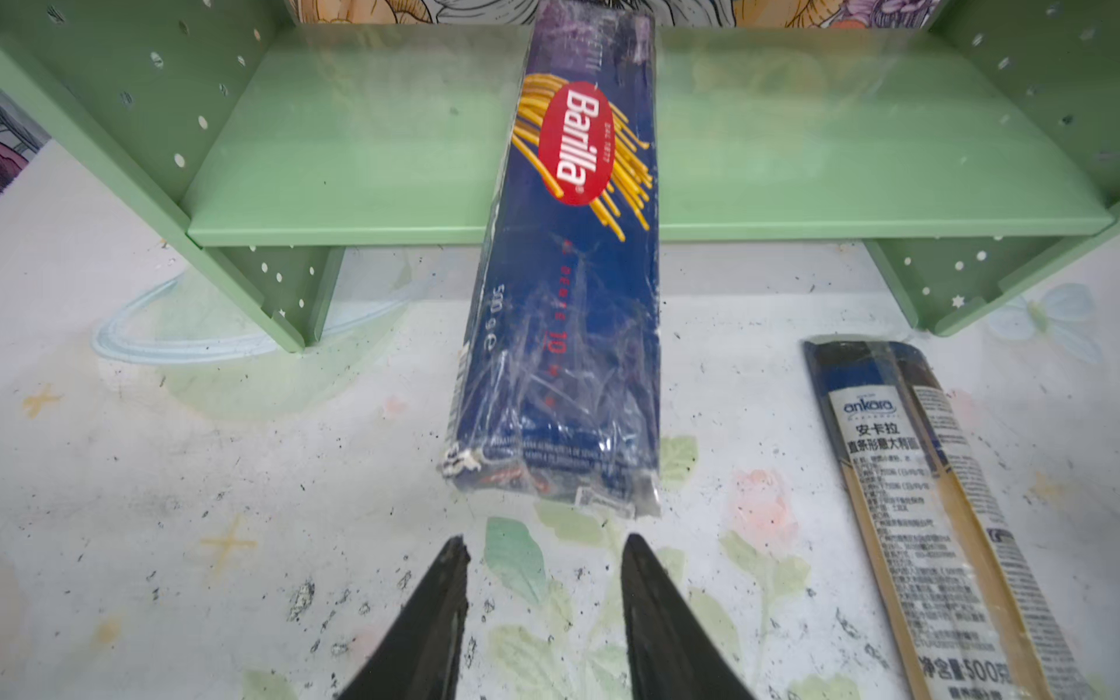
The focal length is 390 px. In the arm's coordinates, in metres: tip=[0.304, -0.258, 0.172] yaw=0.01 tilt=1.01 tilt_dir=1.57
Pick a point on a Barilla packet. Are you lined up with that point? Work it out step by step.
Barilla packet: at (554, 406)
Going straight down, the gripper lands at: (545, 579)
Gap right in the image ≈ 0.001 m
Gap up in the image ≈ 0.039 m
Image right, in the arm's axes = (cos(yaw), sin(yaw)) = (cos(0.01), sin(0.01)) = (1.000, 0.010)
Image up, in the arm's axes = (-sin(yaw), cos(yaw)) = (-0.010, 1.000)
Move = gap right × image right + gap up × image up = 0.001 × (1.000, 0.010) + 0.039 × (-0.010, 1.000) = (0.001, 0.039) m
Goal = tip + move = (0.304, -0.258) + (0.001, 0.039) = (0.305, -0.219) m
Length of the move = √(0.001² + 0.039²) = 0.039 m
Lined up (within 0.02 m)? 0.039 ≥ 0.02, so no
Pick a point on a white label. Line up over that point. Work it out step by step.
White label: at (954, 635)
Going straight down, the gripper lands at: (545, 579)
Gap right in the image ≈ 0.209 m
Gap up in the image ≈ -0.024 m
Image right, in the arm's axes = (cos(yaw), sin(yaw)) = (cos(0.01), sin(0.01)) = (1.000, 0.010)
Image up, in the arm's axes = (-sin(yaw), cos(yaw)) = (-0.010, 1.000)
Move = gap right × image right + gap up × image up = 0.209 × (1.000, 0.010) + (-0.024) × (-0.010, 1.000) = (0.209, -0.022) m
Goal = tip + move = (0.304, -0.258) + (0.209, -0.022) = (0.513, -0.280) m
Length of the move = √(0.209² + (-0.022)²) = 0.210 m
Lined up before moving (within 0.02 m)? 0.210 ≥ 0.02, so no
